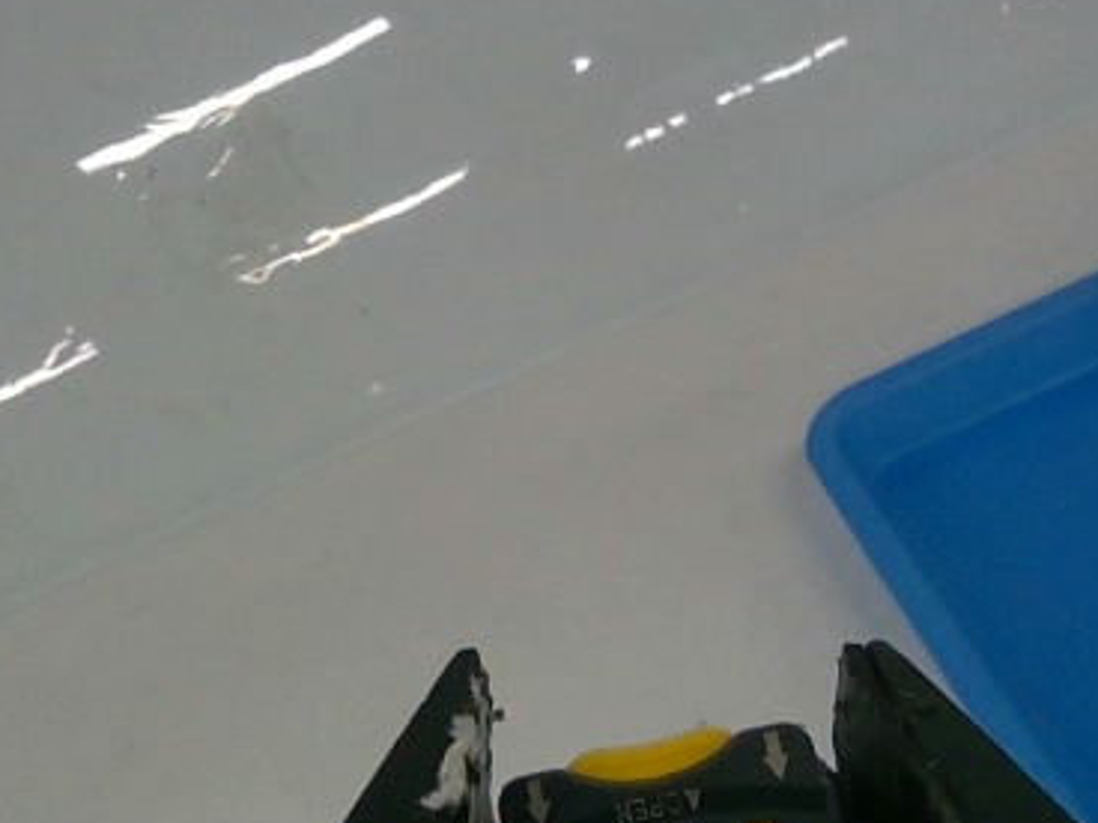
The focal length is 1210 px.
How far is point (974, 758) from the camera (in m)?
0.08
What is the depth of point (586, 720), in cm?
48.8
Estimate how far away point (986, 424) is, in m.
0.52
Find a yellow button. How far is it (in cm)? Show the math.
Pixel: (669, 755)
Opposite edges: (578, 774), (727, 743)
Size in pixels = √((727 − 578)² + (774 − 743)²) = 152 px
Real size ≈ 1.2 cm
Distance = focal length × real size ÷ size in pixels = 1210 × 1.2 ÷ 152 = 9.6 cm
